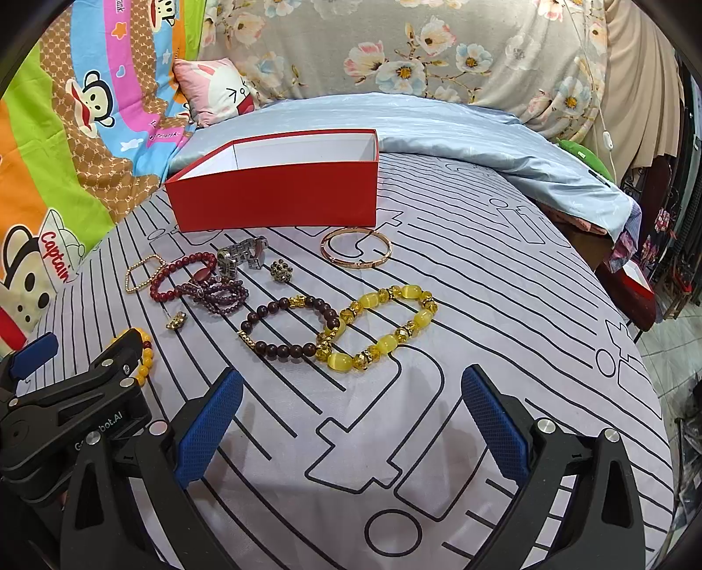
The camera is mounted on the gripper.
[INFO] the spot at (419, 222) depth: 10in
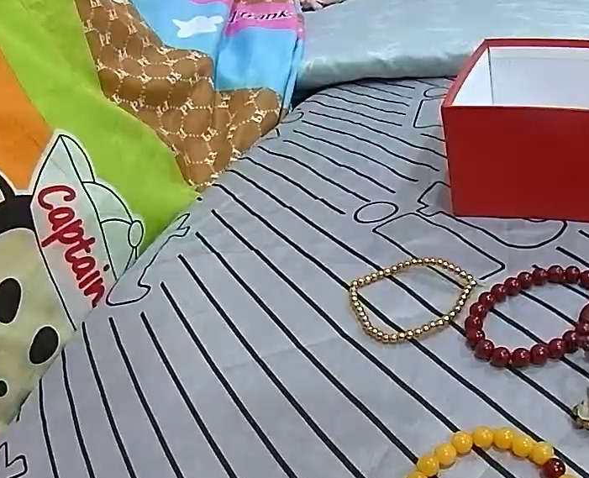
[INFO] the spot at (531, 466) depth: 6in
